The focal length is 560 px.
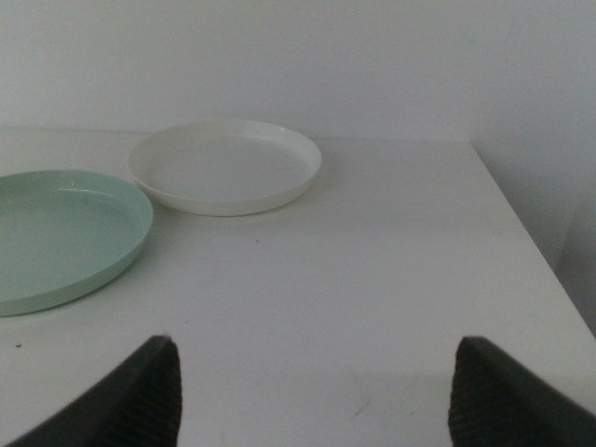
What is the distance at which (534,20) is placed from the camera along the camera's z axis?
56.7 centimetres

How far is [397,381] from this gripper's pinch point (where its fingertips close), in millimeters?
226

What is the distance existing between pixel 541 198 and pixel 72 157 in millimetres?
529

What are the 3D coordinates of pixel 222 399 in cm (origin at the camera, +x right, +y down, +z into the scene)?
(-4.2, 9.8, 31.4)

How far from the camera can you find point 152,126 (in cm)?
62.9

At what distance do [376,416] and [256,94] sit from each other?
40.0 centimetres

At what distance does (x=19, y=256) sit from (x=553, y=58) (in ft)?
1.762

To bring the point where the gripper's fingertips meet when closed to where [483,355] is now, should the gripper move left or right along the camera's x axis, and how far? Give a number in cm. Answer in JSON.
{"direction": "right", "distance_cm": 2.9}

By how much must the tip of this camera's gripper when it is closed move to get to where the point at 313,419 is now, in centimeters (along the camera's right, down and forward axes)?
(0.3, 7.4, 18.6)

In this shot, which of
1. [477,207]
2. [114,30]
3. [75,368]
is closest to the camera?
[75,368]

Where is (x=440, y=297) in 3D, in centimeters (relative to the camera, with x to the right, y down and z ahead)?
(10.1, 5.2, 40.1)

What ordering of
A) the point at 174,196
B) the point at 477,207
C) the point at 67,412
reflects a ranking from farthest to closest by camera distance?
the point at 477,207 > the point at 174,196 > the point at 67,412

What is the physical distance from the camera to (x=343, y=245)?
450 millimetres

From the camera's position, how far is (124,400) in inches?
3.38

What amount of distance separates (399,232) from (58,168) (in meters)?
0.334

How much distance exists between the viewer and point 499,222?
49.2 centimetres

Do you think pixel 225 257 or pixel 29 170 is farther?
pixel 29 170

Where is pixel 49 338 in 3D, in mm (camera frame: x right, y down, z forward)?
(-155, 71, 349)

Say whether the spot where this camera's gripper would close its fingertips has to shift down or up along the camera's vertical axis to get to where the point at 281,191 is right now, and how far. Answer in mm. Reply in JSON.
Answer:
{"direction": "up", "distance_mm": 59}

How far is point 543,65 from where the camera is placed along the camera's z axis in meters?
0.590

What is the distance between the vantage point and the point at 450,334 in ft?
1.205

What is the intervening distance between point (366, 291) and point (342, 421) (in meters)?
0.117

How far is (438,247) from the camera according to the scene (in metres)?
0.455

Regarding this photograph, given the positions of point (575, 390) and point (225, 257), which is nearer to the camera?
point (575, 390)

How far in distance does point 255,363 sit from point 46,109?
1.421 ft

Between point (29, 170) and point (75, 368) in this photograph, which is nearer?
point (75, 368)

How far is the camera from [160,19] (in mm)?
569
